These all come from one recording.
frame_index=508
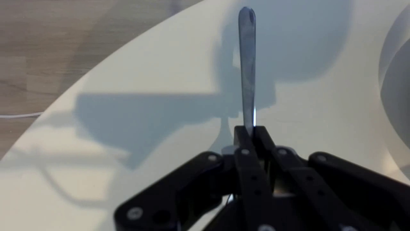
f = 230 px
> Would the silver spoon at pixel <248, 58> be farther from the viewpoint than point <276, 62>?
nope
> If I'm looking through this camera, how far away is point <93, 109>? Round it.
22 centimetres
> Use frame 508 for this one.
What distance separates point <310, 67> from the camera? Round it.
22 centimetres
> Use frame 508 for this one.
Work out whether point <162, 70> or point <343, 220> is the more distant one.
point <162, 70>
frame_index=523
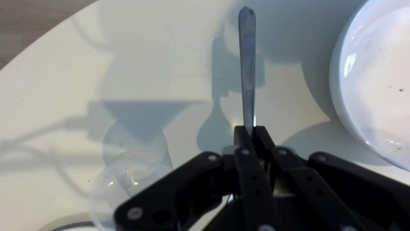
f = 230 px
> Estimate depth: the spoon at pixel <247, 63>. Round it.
18 centimetres
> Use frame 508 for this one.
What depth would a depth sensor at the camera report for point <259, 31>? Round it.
22 centimetres
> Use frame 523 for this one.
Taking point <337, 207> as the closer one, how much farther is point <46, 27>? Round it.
90 centimetres
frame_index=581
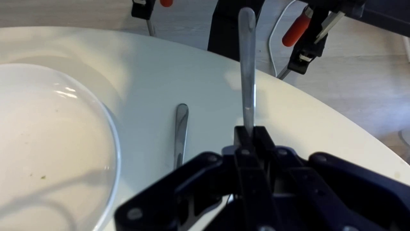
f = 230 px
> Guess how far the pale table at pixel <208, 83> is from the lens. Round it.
27 centimetres
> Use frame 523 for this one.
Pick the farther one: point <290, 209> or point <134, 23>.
point <134, 23>
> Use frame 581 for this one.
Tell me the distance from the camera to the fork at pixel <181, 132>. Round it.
25 centimetres
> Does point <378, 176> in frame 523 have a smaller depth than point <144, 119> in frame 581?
yep
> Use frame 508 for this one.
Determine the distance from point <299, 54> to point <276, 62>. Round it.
2 centimetres
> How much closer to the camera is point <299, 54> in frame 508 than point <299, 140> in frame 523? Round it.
4 centimetres
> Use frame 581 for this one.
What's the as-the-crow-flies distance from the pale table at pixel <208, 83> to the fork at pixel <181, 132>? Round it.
6 centimetres
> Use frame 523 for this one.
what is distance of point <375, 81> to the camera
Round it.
25 centimetres
